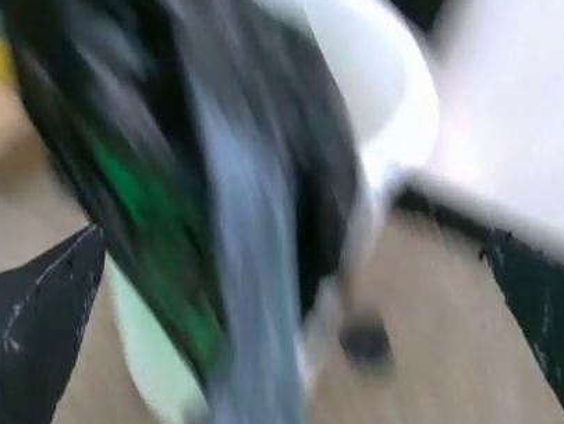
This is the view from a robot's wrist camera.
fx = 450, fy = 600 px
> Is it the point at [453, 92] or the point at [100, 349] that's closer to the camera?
The point at [100, 349].
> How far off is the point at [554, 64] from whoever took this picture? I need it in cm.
50.3 cm.
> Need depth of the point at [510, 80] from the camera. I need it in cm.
52.7 cm.
